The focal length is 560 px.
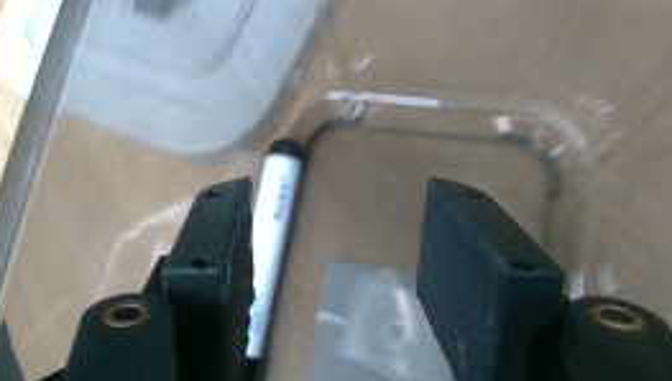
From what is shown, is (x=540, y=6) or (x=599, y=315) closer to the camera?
(x=599, y=315)

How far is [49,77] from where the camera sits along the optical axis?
4.87 inches

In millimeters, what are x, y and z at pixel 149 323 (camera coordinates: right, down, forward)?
(-23, 17, 67)

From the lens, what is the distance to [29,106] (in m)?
0.122

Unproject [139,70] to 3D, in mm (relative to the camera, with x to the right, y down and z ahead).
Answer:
(-97, -59, 265)

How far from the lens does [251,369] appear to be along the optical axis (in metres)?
0.218

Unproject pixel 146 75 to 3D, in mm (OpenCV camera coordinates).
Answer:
(-92, -56, 264)

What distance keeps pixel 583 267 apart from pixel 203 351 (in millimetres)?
179

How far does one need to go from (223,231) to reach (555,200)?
6.84 inches

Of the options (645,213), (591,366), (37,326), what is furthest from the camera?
(37,326)

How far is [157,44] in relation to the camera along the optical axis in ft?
0.876

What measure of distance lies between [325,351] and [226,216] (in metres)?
0.145

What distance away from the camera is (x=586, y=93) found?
235 mm

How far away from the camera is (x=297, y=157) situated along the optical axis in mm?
236

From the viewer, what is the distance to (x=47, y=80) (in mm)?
124

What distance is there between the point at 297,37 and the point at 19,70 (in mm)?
149

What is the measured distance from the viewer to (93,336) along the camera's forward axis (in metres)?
0.064

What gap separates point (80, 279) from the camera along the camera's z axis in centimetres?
24.8

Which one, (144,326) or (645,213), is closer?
(144,326)

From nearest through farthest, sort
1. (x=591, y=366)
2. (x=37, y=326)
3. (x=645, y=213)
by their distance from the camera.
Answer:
(x=591, y=366), (x=645, y=213), (x=37, y=326)

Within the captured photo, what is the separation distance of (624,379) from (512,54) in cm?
20.3
